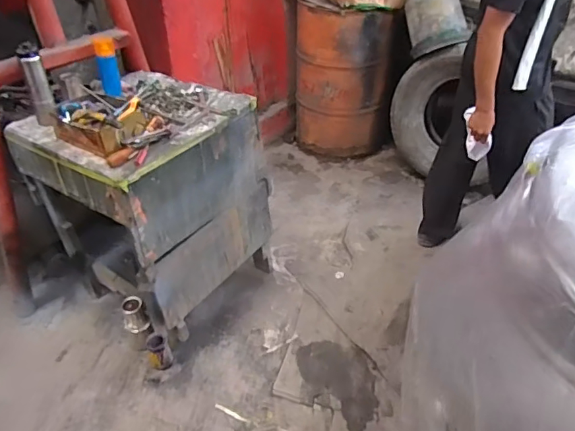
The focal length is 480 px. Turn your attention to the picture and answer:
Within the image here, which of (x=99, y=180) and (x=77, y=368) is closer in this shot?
(x=99, y=180)

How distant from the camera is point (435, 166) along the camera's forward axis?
225.2cm

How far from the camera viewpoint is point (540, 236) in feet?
3.290

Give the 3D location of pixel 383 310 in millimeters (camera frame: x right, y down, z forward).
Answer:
(403, 400, 2021)

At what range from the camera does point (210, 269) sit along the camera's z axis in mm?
1794

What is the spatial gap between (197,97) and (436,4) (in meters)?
1.426

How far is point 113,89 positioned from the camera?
1.878 m

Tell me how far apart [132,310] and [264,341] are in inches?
20.40

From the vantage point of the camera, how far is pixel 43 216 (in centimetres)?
205.2

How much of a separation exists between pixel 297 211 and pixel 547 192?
1.648m

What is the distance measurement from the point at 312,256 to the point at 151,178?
1.068 m

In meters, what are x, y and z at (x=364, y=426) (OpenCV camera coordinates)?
(0.257, 0.708, 1.610)

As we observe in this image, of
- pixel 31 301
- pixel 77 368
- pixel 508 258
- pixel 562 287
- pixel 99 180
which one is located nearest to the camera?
pixel 562 287

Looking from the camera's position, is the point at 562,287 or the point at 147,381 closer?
the point at 562,287

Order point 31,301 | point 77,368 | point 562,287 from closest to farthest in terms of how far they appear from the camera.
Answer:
point 562,287
point 77,368
point 31,301

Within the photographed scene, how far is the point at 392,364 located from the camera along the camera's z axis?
70.18 inches

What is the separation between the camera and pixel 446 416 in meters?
1.082

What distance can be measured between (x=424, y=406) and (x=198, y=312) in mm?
1058

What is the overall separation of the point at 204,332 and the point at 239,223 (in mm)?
470

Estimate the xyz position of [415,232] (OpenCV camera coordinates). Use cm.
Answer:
(64.5, 8.8, 243.0)

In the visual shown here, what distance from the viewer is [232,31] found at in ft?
9.085

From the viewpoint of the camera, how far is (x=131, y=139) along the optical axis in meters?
1.468
